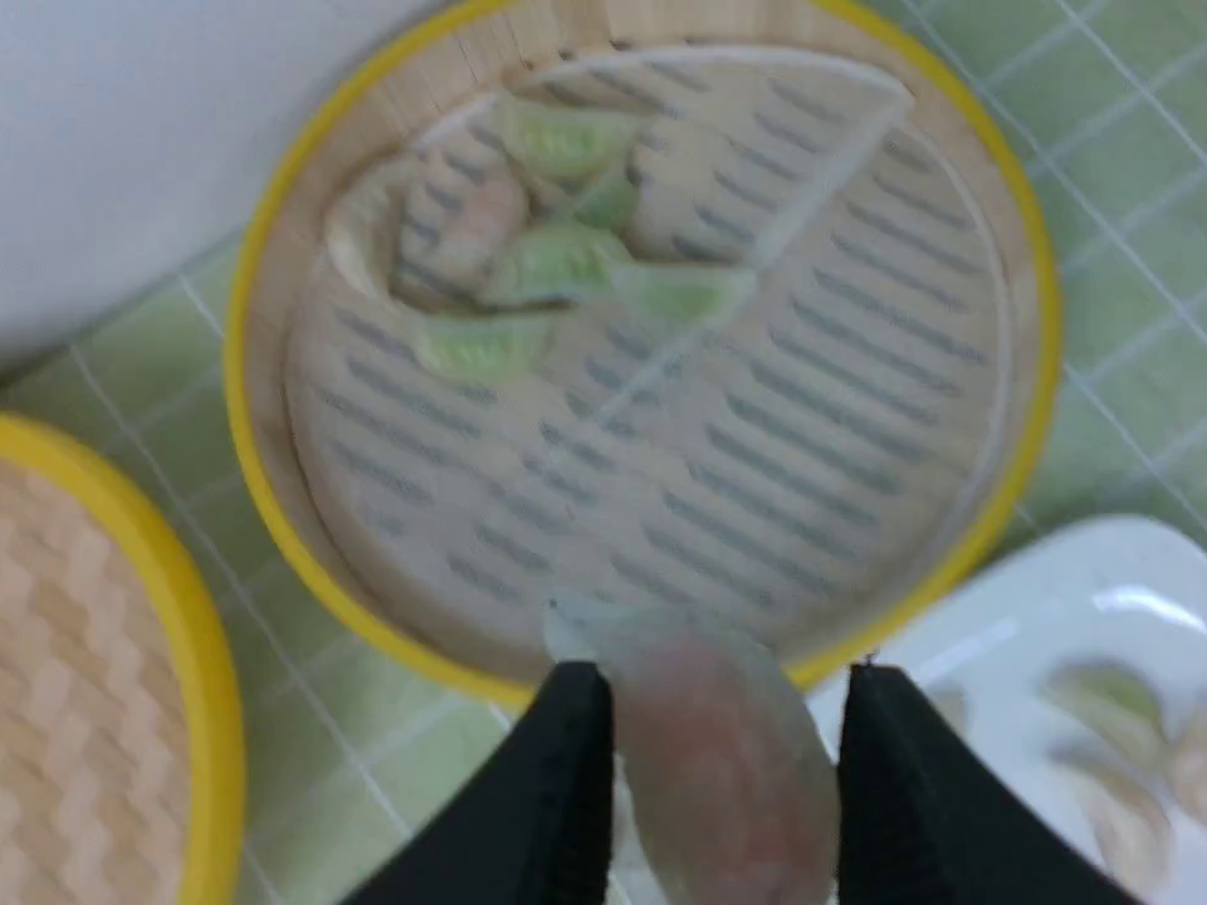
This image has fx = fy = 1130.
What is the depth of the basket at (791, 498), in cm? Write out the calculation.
Actual size: about 25.6 cm
Edge pixels: (225, 352), (1059, 352)
Apparent size = 1059 - 225 = 834 px
Depth = focal length * actual size / apparent size = 1130 * 25.6 / 834 = 34.7 cm
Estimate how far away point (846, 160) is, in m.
0.396
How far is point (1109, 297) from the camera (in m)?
0.418
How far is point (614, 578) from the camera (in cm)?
37.5
